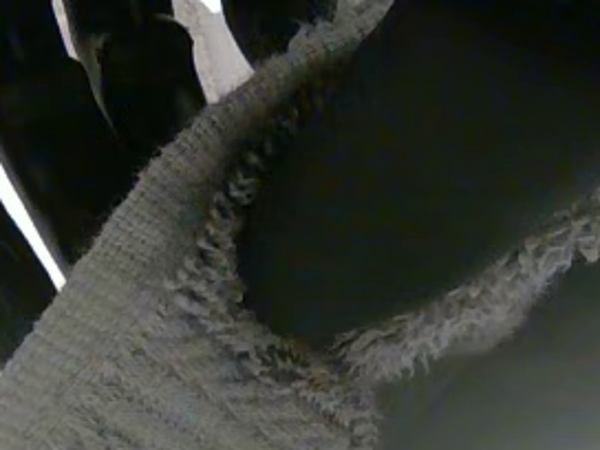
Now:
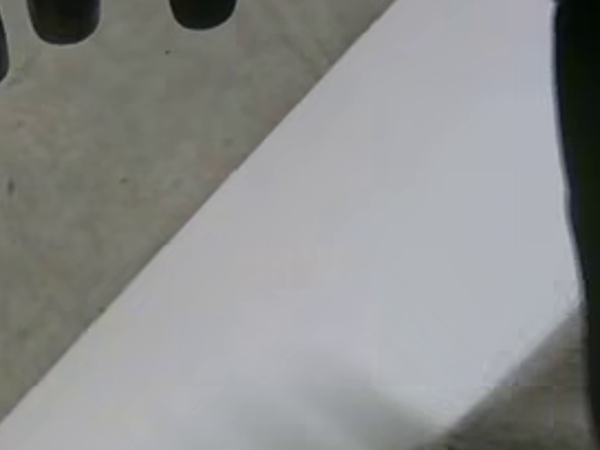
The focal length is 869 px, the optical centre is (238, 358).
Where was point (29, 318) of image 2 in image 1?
out of view
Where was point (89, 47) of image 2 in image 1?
out of view
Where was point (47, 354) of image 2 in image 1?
out of view
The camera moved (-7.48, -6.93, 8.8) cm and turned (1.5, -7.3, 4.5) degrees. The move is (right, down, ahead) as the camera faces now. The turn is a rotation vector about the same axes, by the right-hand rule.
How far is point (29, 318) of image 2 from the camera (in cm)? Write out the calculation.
Match in image 1: out of view, so can't triangulate
Depth ≈ 57.0 cm
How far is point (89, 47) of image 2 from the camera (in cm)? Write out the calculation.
Match in image 1: out of view, so can't triangulate
Depth ≈ 53.6 cm
